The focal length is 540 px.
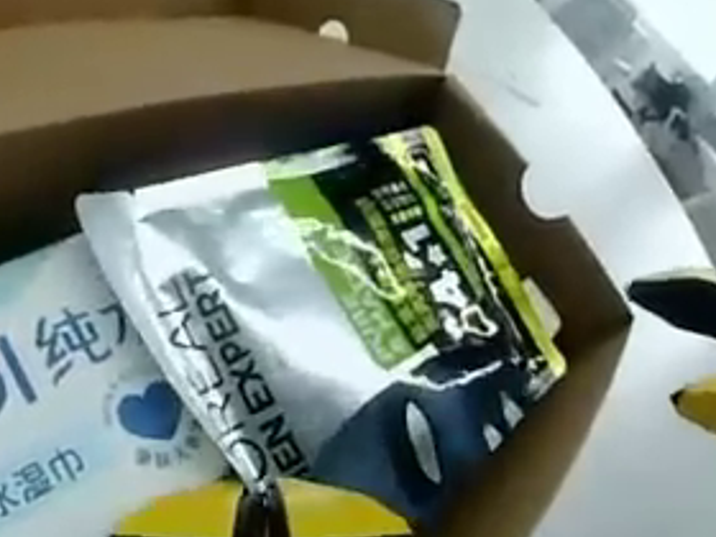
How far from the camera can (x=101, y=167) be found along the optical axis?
13.4 cm

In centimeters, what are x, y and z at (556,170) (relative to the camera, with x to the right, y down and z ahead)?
(20.6, -9.7, 52.6)

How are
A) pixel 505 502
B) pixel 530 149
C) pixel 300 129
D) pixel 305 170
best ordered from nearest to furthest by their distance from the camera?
1. pixel 505 502
2. pixel 305 170
3. pixel 300 129
4. pixel 530 149

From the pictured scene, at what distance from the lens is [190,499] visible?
100 mm

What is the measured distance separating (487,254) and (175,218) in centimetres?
12.3

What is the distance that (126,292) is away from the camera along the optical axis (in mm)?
120

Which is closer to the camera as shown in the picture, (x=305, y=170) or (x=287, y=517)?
(x=287, y=517)

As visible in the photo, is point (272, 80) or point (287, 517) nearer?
point (287, 517)

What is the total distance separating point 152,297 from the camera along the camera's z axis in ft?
0.399

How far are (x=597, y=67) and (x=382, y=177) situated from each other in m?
3.884

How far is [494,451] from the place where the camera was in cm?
16.8

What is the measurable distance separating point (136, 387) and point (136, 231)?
0.039m

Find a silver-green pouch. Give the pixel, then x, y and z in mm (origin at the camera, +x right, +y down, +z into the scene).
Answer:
(300, 310), at (-15, 11, 144)

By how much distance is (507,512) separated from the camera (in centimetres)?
14.3

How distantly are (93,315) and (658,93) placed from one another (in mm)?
5158

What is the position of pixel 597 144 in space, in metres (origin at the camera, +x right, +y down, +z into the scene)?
(0.337, -0.163, 0.687)

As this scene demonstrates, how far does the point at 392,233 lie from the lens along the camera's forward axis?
0.180 metres

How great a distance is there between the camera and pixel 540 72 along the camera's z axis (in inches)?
28.30
